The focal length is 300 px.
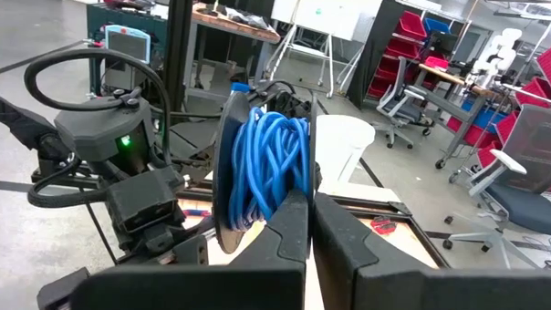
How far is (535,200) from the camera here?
1938mm

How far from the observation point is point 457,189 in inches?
119.95

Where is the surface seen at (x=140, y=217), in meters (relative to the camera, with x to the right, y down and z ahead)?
(-0.121, 0.056, 0.266)

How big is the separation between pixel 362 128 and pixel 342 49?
146.12 inches

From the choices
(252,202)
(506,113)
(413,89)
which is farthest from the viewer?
(413,89)

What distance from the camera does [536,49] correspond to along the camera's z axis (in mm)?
2988

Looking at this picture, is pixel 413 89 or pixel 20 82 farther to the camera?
pixel 413 89

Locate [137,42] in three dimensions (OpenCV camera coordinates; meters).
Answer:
(-0.999, -0.817, 2.139)

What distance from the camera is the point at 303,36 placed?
5.13 meters

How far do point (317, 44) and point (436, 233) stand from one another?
155.19 inches

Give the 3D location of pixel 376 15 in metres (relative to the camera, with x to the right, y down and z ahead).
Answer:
(1.580, -2.192, 4.542)

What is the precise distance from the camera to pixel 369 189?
1012mm

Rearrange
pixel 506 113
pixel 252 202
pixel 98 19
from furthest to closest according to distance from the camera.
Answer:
pixel 506 113 > pixel 98 19 > pixel 252 202

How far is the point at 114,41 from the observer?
6.961 feet

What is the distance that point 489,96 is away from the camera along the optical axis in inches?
118.92

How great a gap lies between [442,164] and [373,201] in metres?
2.97

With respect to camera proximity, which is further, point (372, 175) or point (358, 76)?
point (358, 76)

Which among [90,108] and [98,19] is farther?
[98,19]

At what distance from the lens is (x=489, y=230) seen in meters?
2.16

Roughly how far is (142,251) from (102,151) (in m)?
0.10

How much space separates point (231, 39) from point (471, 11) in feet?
13.18

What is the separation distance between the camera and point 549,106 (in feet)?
7.69

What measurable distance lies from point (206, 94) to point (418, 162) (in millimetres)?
2487
